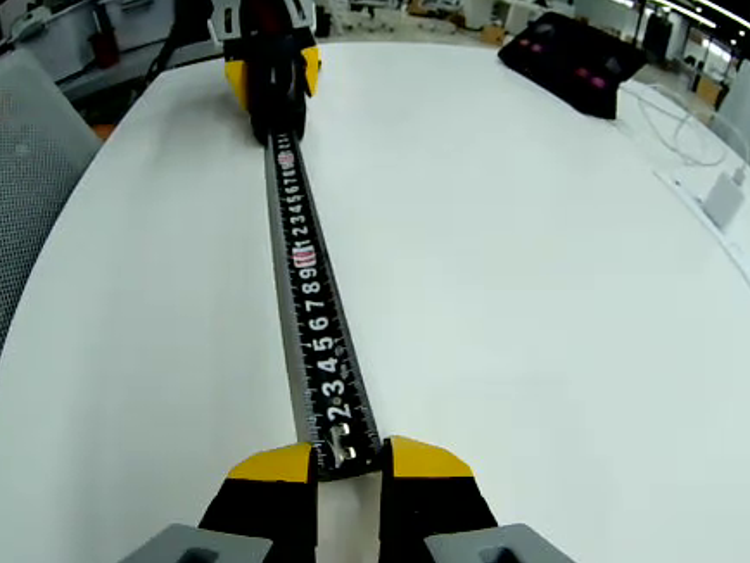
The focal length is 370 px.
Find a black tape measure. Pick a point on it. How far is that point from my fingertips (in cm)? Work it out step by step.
Where the fingertips would meet: at (362, 425), depth: about 12.5 cm
Black tape measure: at (332, 408), depth: about 12.5 cm
Forward = object depth - fingertip depth = 12.5 - 12.5 = 0.0 cm
Right of the fingertips: about -1.1 cm
Down from the fingertips: about -0.7 cm
Total distance = sqrt(forward^2 + right^2 + down^2) = sqrt(0.0^2 + (-1.1)^2 + (-0.7)^2) = 1.3 cm
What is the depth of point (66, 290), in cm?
17.0
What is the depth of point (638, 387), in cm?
12.9
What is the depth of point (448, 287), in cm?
17.5
